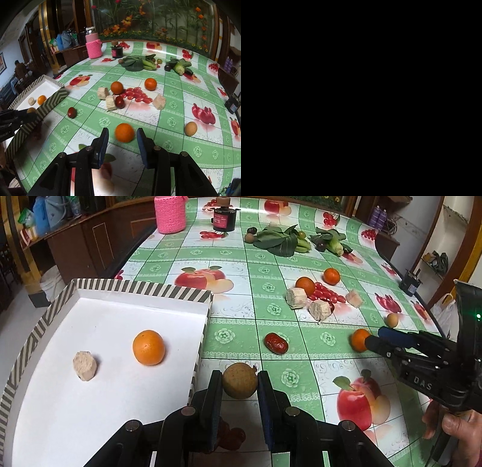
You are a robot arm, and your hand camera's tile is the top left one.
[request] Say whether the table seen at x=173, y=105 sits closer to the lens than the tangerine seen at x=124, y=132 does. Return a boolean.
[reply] false
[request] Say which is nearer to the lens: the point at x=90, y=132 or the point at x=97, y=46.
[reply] point at x=90, y=132
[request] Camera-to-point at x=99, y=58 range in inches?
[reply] 17.4
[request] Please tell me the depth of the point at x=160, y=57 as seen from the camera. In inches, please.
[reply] 16.2
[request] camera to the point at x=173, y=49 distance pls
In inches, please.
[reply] 14.7
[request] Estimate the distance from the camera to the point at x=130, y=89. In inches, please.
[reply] 9.4
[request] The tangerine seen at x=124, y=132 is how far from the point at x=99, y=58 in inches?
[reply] 17.6
